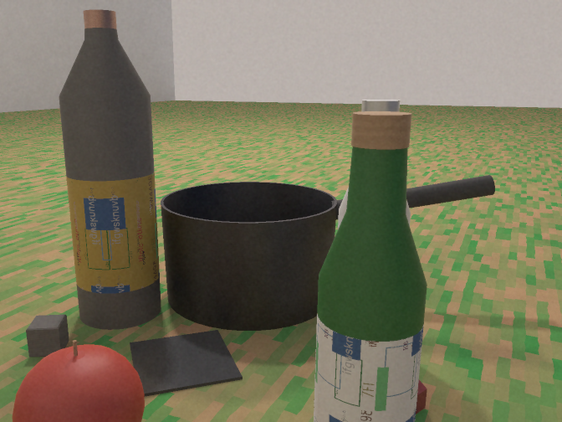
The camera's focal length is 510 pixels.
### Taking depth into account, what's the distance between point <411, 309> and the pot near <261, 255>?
24.1 cm

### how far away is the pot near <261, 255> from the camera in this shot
49.8 cm

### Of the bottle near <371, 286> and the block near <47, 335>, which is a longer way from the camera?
The block

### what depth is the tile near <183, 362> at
45.2 cm

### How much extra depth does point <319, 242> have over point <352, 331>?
25.6 cm

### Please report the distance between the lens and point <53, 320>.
46.8 cm

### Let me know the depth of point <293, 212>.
66.9 cm

